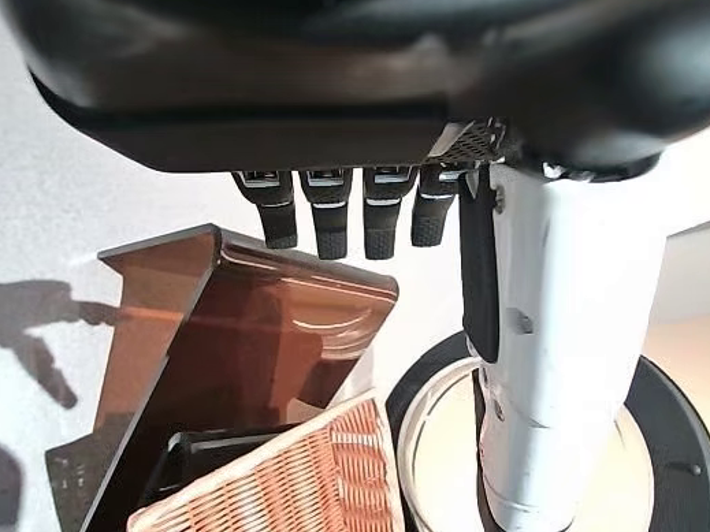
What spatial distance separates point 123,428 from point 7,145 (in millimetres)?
392

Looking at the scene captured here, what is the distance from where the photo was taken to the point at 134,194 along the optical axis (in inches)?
26.24

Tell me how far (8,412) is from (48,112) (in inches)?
15.32

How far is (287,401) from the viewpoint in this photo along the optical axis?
0.56 metres

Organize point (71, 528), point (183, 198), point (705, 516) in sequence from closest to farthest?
point (705, 516), point (71, 528), point (183, 198)

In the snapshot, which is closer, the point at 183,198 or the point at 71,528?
the point at 71,528

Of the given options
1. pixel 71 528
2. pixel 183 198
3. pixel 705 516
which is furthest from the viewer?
pixel 183 198

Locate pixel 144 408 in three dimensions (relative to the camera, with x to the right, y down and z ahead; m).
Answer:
(-0.207, 0.140, 0.427)

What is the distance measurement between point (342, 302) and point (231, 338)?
0.13 meters

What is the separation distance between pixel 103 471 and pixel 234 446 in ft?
0.98

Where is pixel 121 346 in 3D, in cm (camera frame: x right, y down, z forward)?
(-32.3, 11.2, 60.6)

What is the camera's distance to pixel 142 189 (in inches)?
26.77

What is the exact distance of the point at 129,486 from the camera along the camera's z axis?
18.77 inches

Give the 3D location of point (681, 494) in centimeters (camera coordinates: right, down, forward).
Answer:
(29.7, 20.8, 38.8)

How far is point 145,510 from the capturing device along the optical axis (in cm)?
25.8

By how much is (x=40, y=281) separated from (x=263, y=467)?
39.8 centimetres

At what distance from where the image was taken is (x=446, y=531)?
0.46m

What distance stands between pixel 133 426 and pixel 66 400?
0.18 meters

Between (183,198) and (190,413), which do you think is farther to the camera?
(183,198)

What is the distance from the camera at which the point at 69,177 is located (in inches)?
23.75

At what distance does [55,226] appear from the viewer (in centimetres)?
57.8

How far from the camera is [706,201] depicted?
1463mm
